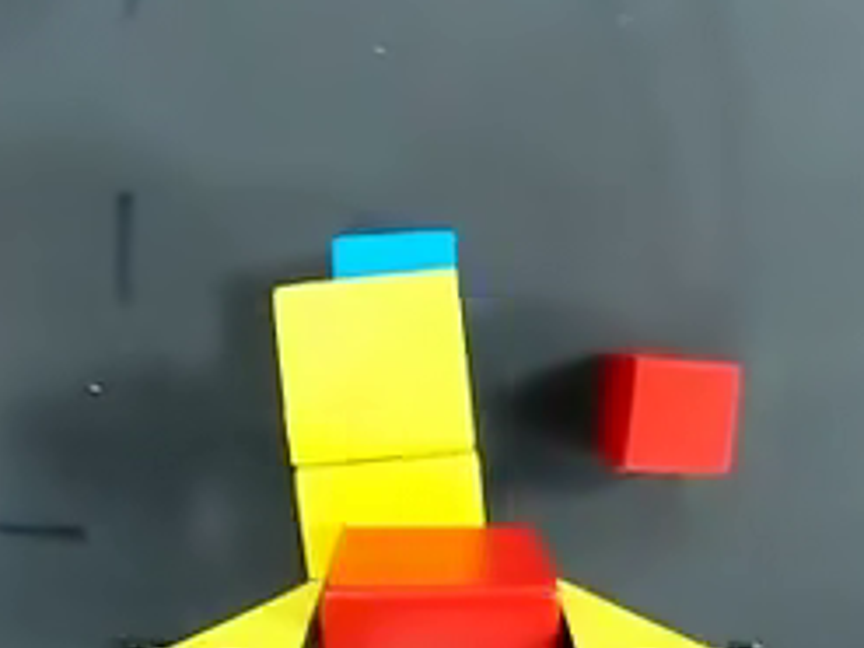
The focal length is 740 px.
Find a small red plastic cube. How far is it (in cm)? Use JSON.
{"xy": [662, 404], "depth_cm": 18.3}
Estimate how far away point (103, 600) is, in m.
0.20
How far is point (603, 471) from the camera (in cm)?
21.1
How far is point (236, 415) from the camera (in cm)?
20.5
